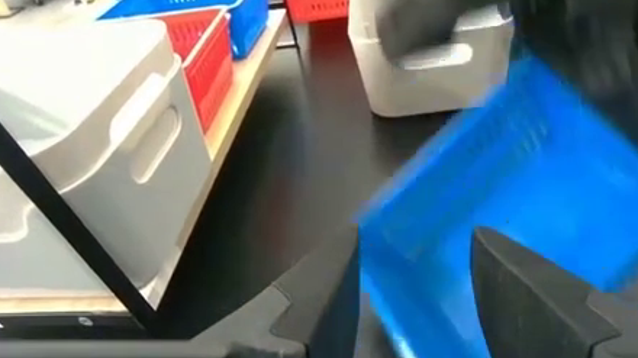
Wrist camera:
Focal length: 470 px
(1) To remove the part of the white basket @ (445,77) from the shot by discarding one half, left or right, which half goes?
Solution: right
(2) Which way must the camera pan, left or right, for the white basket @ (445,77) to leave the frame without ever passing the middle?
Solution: left
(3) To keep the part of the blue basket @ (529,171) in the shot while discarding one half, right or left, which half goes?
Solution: left
